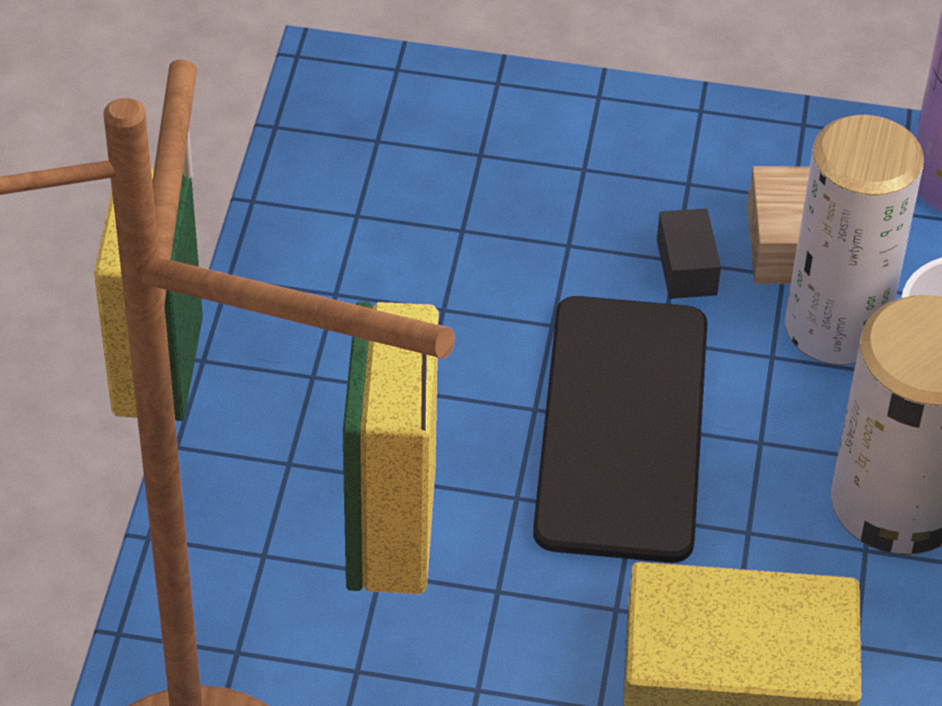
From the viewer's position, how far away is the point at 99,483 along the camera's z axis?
8.182ft

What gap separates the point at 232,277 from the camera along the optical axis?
95.4 cm

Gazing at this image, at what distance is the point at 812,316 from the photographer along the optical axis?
1398 mm

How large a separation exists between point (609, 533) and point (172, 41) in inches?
63.89

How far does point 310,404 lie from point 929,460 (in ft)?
1.03

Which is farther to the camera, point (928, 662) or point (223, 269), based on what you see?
point (223, 269)

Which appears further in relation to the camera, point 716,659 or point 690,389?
point 690,389

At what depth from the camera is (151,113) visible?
2.80 meters

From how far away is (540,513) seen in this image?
1.35m

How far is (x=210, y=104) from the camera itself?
2808mm

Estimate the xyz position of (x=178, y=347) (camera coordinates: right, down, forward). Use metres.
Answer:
(-0.116, -0.002, 1.101)

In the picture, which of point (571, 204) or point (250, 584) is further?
point (571, 204)

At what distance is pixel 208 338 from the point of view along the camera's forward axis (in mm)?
1425

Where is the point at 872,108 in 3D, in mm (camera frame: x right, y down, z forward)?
(222, -136, 1544)

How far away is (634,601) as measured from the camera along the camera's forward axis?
50.40 inches

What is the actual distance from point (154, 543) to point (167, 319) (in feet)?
0.29

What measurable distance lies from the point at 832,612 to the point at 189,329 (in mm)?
342
